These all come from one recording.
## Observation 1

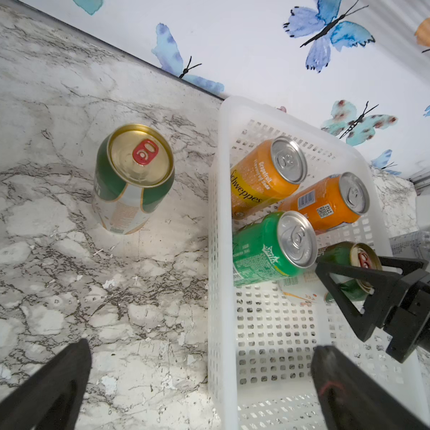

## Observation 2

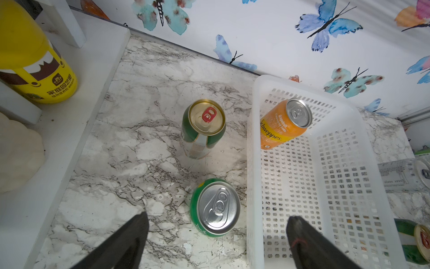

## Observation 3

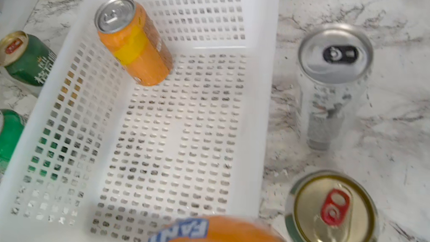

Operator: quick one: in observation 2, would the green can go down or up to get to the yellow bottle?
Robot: up
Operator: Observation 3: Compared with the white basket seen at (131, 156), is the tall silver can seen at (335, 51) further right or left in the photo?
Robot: right
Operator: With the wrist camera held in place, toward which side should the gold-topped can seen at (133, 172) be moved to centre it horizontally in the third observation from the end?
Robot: right
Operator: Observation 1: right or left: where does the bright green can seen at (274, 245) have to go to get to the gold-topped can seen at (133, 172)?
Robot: left
